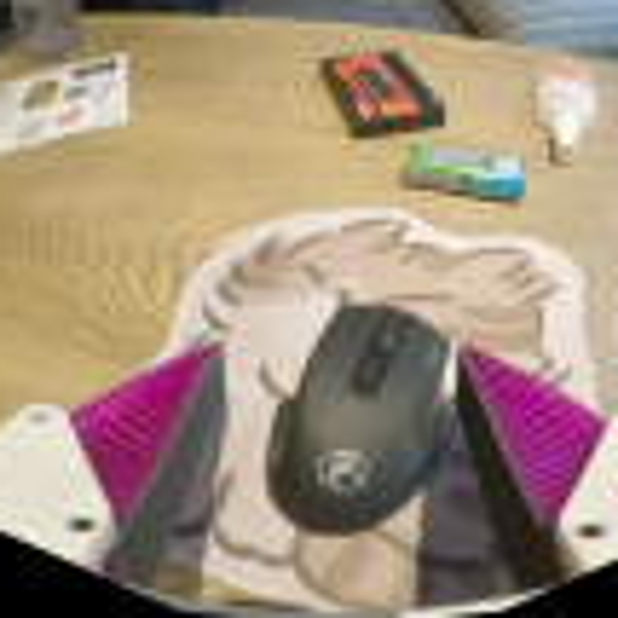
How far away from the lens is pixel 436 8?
3.568 ft

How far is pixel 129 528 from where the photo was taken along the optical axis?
0.282 ft

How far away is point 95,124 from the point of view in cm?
40.8

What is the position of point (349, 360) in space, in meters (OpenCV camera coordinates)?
(0.017, 0.023, 0.221)

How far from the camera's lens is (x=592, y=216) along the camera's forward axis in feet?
1.04

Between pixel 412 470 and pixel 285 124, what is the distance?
301mm

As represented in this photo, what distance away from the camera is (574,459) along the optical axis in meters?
0.10

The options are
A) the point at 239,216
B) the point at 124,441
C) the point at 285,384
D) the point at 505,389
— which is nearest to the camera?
the point at 124,441

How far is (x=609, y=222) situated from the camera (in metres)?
0.31

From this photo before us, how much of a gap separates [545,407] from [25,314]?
0.28 meters

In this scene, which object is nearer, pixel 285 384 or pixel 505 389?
pixel 505 389

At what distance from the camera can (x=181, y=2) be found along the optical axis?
3.394 feet

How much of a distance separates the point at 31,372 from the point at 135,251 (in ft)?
0.35

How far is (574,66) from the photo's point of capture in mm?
414

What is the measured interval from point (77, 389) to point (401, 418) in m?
0.17

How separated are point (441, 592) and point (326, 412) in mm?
98

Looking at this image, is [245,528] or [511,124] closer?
[245,528]

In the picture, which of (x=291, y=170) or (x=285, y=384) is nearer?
(x=285, y=384)

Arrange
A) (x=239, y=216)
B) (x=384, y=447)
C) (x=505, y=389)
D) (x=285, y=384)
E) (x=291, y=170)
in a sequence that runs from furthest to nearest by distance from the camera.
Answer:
(x=291, y=170)
(x=239, y=216)
(x=285, y=384)
(x=384, y=447)
(x=505, y=389)

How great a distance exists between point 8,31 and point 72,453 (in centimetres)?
352.9

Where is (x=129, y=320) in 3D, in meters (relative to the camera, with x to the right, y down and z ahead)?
(-0.102, 0.011, 0.280)

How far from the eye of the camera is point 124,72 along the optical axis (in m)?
0.47

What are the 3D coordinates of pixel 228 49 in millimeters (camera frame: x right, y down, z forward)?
(-93, -277, 493)
